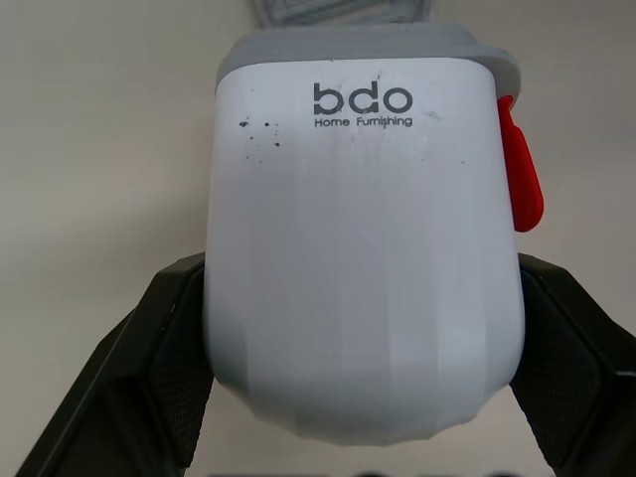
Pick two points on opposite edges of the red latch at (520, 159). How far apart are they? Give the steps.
Physical span ~ 3.1 cm
Edge pixels: (512, 97), (531, 228)
Apparent span = sqrt((531 - 512)**2 + (228 - 97)**2) = 132 px
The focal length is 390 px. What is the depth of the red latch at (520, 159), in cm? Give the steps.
Distance from the camera = focal length * physical span / apparent span = 390 * 3.1 / 132 = 9.2 cm
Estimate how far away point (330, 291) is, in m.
0.066
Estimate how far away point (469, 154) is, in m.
0.075
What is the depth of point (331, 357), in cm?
6.3
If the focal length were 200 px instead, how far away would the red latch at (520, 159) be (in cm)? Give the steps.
Distance from the camera = focal length * physical span / apparent span = 200 * 3.1 / 132 = 4.7 cm
